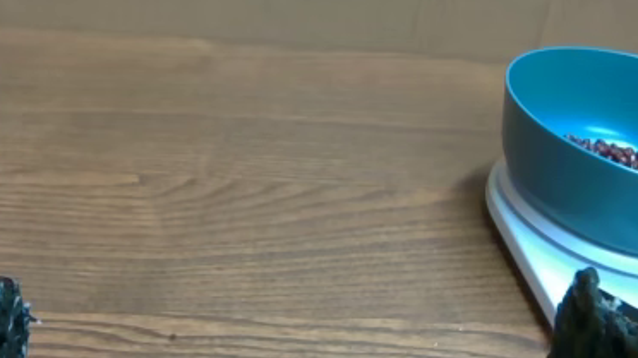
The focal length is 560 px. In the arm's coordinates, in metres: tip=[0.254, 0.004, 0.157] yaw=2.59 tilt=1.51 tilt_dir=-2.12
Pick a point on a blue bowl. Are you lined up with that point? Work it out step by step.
Blue bowl: at (589, 93)
Going straight down, the gripper lands: below the picture
Gap right in the picture ~ 0.223 m
Gap up in the picture ~ 0.297 m
Picture right, in the arm's axes = (cos(yaw), sin(yaw)) = (cos(2.59), sin(2.59)) = (-0.852, 0.524)
Picture up, in the arm's axes = (-sin(yaw), cos(yaw)) = (-0.524, -0.852)
Move = gap right * picture right + gap up * picture up = 0.223 * (-0.852, 0.524) + 0.297 * (-0.524, -0.852) = (-0.346, -0.136) m
New position = tip + move = (0.254, 0.004) + (-0.346, -0.136) = (-0.092, -0.132) m
Distance to move = sqrt((-0.346)**2 + (-0.136)**2) = 0.372 m
Lined up (within 0.02 m)? 0.372 >= 0.02, so no
